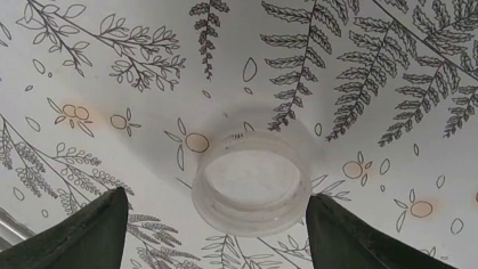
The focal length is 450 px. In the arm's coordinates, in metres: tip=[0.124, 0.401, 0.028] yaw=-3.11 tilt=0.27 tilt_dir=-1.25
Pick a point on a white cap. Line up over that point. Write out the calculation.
White cap: at (251, 182)
Going straight down, the gripper lands at: (219, 176)
Offset right in the picture: about 0.012 m
Offset up in the picture: about -0.002 m
Picture right, in the arm's axes = (cos(yaw), sin(yaw)) = (cos(-3.11), sin(-3.11)) = (-1.000, -0.032)
Picture up, in the arm's axes = (-sin(yaw), cos(yaw)) = (0.032, -1.000)
Move = offset right * picture right + offset up * picture up = 0.012 * (-1.000, -0.032) + (-0.002) * (0.032, -1.000) = (-0.012, 0.002) m
New position = tip + move = (0.124, 0.401) + (-0.012, 0.002) = (0.112, 0.403) m
Length of the move = sqrt((-0.012)^2 + 0.002^2) = 0.012 m
Lined up already (within 0.02 m)? 0.012 < 0.02, so yes
